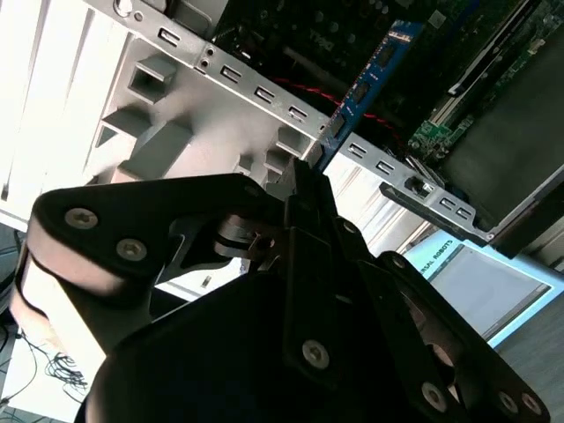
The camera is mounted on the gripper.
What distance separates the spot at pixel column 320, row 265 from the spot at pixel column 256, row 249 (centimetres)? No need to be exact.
It comes to 3 centimetres.
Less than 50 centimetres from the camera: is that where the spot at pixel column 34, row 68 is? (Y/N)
Y.
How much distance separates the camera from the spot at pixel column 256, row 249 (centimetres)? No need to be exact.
Roughly 11 centimetres.
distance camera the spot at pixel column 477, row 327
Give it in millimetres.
Looks like 512 millimetres.
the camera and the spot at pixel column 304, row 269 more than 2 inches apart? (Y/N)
Y.
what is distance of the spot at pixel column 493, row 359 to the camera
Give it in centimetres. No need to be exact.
About 9 centimetres.
